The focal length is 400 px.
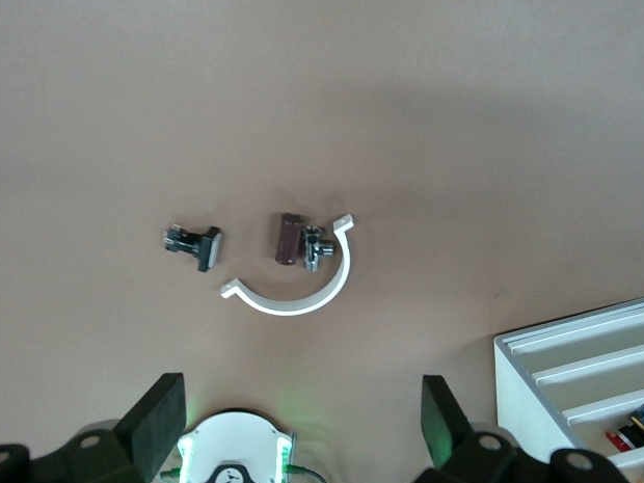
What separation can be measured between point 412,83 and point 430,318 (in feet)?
1.114

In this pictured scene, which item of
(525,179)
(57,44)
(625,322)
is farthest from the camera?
(625,322)

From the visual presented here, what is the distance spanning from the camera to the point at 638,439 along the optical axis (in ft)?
1.635

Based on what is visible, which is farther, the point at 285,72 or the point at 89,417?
the point at 89,417

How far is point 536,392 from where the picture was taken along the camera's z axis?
1.730 ft

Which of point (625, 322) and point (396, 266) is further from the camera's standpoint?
point (625, 322)

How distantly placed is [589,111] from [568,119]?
0.026 meters

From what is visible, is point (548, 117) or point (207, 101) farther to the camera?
point (548, 117)

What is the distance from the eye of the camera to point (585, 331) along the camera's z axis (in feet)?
2.023

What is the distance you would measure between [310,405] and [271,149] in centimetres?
43.2

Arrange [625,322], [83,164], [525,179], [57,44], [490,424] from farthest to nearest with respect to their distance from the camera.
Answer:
[490,424], [625,322], [525,179], [83,164], [57,44]

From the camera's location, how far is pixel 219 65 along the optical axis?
428 millimetres

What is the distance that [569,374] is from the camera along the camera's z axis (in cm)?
56.0

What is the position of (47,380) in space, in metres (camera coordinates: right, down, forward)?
(-0.406, 0.206, 0.594)

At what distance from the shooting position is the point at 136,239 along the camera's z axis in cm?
50.7

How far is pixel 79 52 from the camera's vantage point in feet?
1.347

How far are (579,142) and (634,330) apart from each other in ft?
1.057

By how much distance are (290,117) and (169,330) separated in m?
0.344

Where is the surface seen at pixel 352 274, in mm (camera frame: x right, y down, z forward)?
(43, 46, 561)

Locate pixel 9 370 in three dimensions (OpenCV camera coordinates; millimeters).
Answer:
(-448, 185, 579)

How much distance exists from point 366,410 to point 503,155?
46.7cm

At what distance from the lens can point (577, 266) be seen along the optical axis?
0.591 meters

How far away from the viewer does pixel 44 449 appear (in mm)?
656
